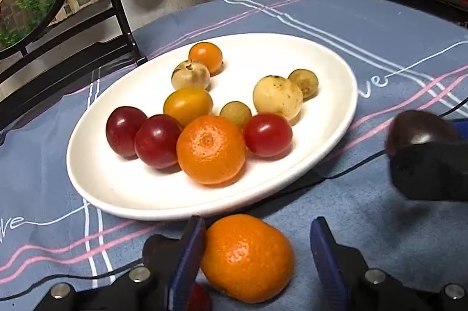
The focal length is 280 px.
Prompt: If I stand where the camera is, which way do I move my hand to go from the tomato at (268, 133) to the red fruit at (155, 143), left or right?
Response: left

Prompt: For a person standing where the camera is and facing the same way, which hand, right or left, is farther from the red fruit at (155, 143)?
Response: right

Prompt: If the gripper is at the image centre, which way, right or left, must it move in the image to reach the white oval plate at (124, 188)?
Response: left

